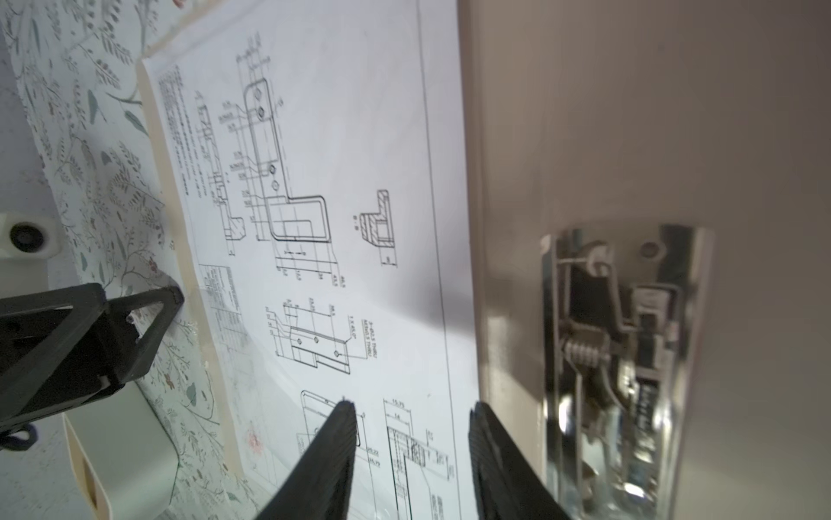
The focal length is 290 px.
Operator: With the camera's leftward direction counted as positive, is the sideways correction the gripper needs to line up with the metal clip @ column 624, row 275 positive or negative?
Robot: negative
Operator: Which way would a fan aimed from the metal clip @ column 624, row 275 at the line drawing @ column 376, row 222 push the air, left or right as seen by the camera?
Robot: left
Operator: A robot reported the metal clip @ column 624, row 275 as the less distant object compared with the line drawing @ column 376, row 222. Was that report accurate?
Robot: yes
